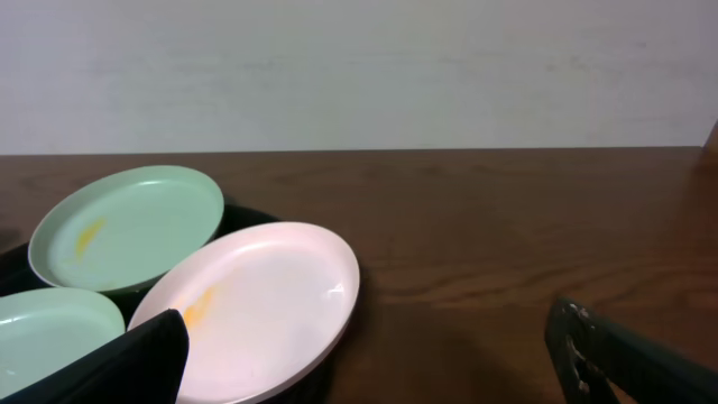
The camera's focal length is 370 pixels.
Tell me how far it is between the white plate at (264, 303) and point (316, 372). 2.9 in
